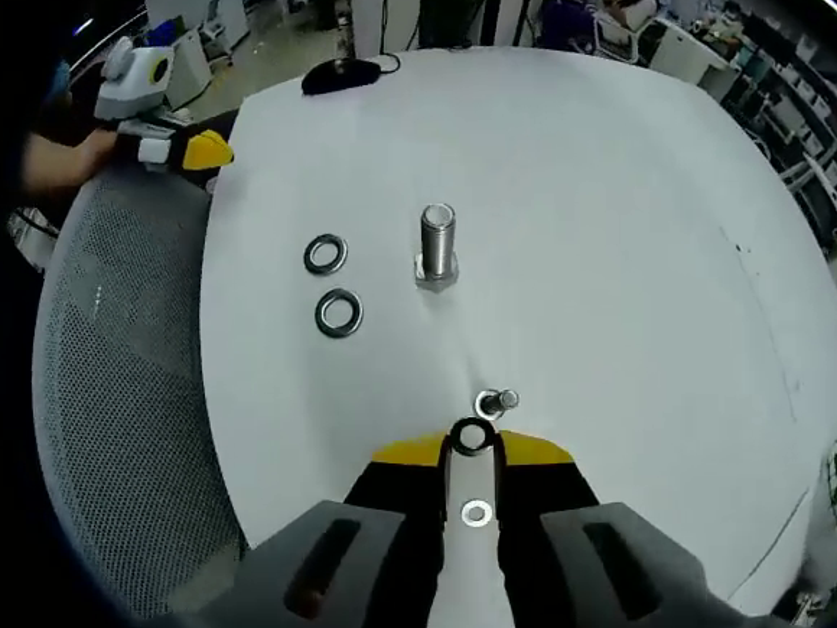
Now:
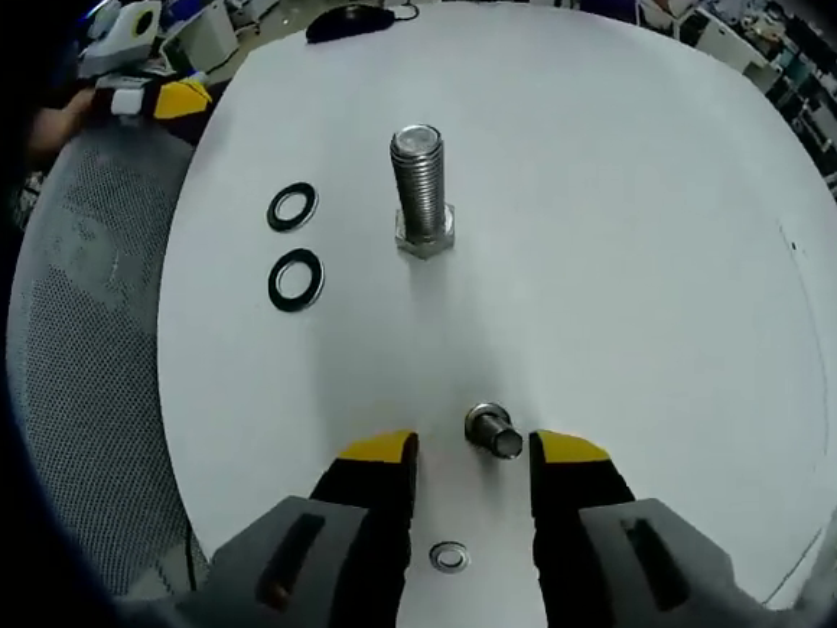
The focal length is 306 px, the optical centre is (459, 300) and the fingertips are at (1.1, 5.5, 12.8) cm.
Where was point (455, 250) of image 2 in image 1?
[458, 282]
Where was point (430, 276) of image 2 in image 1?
[443, 305]
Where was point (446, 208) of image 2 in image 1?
[450, 253]
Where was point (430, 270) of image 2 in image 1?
[442, 301]
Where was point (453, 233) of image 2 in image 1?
[458, 270]
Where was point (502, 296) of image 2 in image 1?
[495, 315]
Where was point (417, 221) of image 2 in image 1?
[434, 266]
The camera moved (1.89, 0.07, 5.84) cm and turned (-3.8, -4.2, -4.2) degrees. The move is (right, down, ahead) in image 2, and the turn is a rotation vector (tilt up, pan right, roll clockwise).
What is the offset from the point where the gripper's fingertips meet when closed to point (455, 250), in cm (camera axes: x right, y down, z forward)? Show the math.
Same point in image 1: (458, 282)
Lens distortion: small
Corrected for the turn = (458, 282) rotated by (3.8, 4.2, 4.2) degrees = (483, 262)
Shift in x = 483 − 455 = 28 px
Pixels from centre = 483 − 459 = 24 px
Depth = (focal length × move right − pixels from centre × move ahead) / shift = (306 × 1.89 − 24 × 5.84) / 28 = (578.34 − 140.16) / 28 = 438.18 / 28 = 15.6 cm
Right of the camera = (x − centre x) × depth / focal length = (455 − 459) × 15.6 / 306 = -0.2 cm
Down from the camera = (y − centre y) × depth / focal length = (250 − 300) × 15.6 / 306 = -2.5 cm
Offset = (right, down, depth) − fingertips = (-0.2, -2.5, 15.6) − (1.1, 5.5, 12.8) = (-1.3, -8.0, 2.8) cm
Between the fingers? no
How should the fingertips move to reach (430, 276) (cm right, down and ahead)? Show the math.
Same point in image 1: (443, 305)
Lens distortion: small
Corrected for the turn = (443, 305) rotated by (3.8, 4.2, 4.2) degrees = (466, 284)
Shift in x = 466 − 430 = 36 px
Pixels from centre = 466 − 459 = 7 px
Depth = (focal length × move right − pixels from centre × move ahead) / shift = (306 × 1.89 − 7 × 5.84) / 36 = (578.34 − 40.88) / 36 = 537.46 / 36 = 14.9 cm
Right of the camera = (x − centre x) × depth / focal length = (430 − 459) × 14.9 / 306 = -1.4 cm
Down from the camera = (y − centre y) × depth / focal length = (276 − 300) × 14.9 / 306 = -1.2 cm
Offset = (right, down, depth) − fingertips = (-1.4, -1.2, 14.9) − (1.1, 5.5, 12.8) = (-2.5, -6.7, 2.1) cm
Between the fingers? no
